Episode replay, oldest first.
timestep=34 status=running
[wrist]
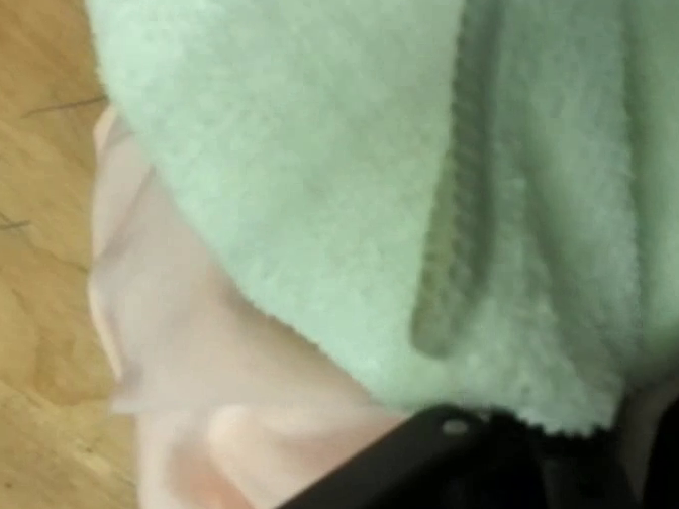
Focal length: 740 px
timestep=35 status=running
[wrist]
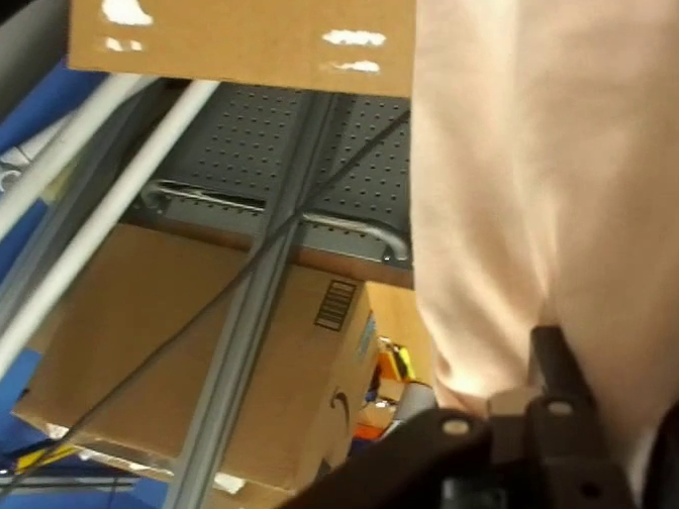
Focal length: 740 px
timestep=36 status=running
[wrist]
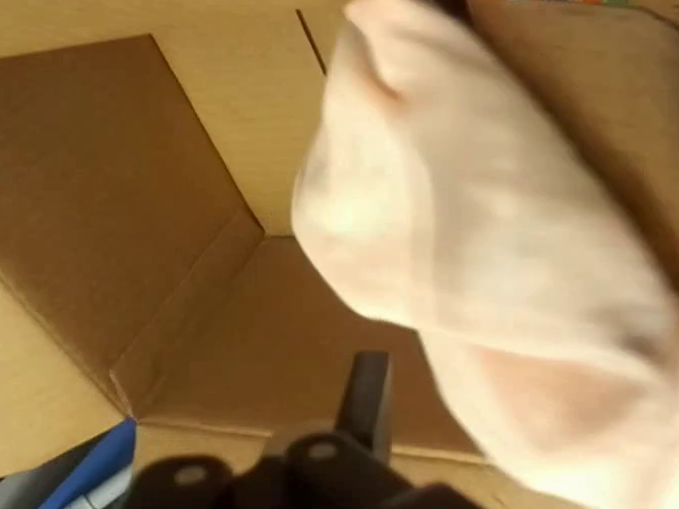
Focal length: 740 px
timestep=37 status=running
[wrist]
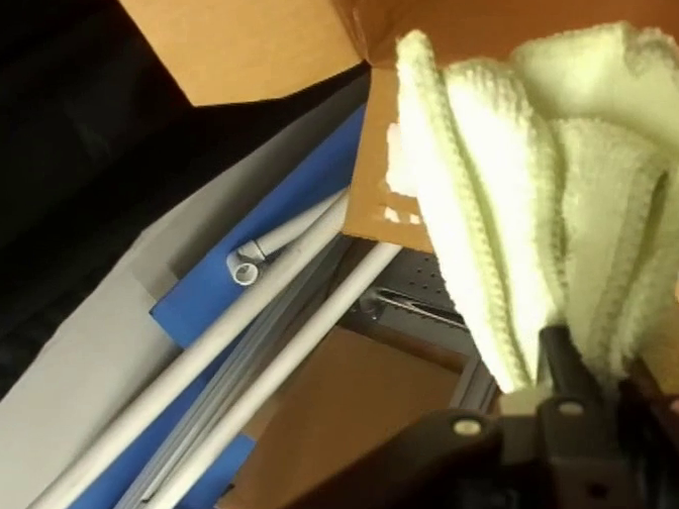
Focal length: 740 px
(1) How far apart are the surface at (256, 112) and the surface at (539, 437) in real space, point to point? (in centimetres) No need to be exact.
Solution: 84cm
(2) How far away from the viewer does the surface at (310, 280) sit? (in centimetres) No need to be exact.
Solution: I'd say 127cm.
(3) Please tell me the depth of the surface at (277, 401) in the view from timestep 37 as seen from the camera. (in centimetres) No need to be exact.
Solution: Roughly 114cm from the viewpoint.
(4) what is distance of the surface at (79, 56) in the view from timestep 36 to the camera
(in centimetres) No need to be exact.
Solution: Around 44cm.
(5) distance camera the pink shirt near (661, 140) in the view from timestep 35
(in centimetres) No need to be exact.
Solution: Roughly 13cm.
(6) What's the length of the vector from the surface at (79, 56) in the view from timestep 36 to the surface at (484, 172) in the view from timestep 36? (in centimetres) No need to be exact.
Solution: Just about 33cm.
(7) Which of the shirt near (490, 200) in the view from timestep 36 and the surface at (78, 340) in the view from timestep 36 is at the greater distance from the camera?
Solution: It would be the surface at (78, 340) in the view from timestep 36.
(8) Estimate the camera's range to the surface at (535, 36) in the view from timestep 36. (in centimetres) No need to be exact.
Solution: The surface at (535, 36) in the view from timestep 36 sits about 16cm away.
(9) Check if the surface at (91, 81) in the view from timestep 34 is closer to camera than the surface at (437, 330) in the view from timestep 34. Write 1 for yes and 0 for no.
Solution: 0
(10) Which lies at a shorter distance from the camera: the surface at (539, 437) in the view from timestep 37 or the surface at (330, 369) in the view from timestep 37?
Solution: It looks like the surface at (539, 437) in the view from timestep 37 is nearer.
